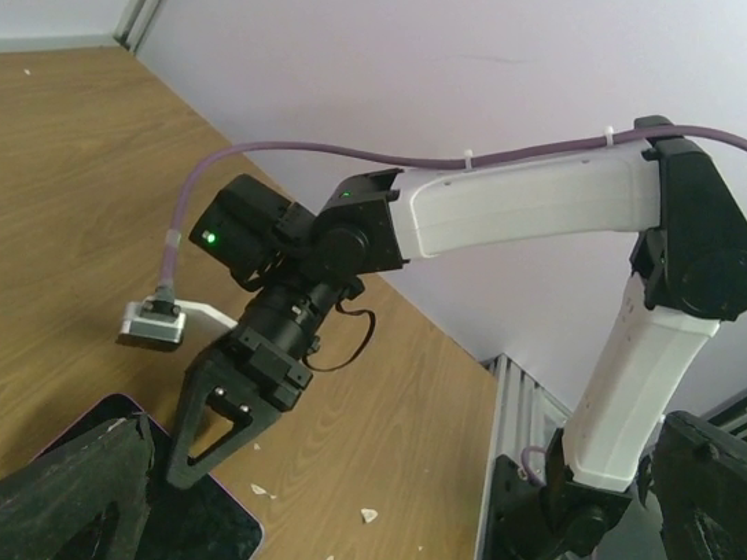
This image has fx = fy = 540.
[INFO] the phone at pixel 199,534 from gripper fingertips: 33 cm.
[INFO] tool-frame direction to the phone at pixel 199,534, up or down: Down.
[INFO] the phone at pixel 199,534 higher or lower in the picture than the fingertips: Lower.
